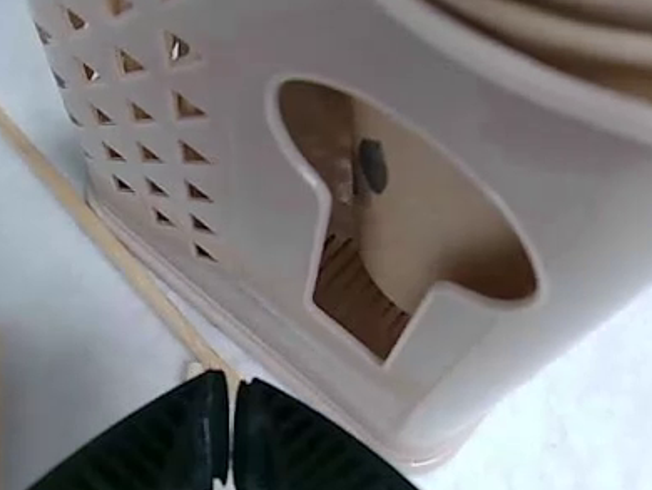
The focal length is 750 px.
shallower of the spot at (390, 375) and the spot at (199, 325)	spot at (390, 375)
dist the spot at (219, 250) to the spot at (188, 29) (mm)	72
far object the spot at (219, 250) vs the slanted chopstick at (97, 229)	slanted chopstick at (97, 229)
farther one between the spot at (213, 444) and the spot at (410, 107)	spot at (213, 444)
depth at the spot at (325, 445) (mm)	113
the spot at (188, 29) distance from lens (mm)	123
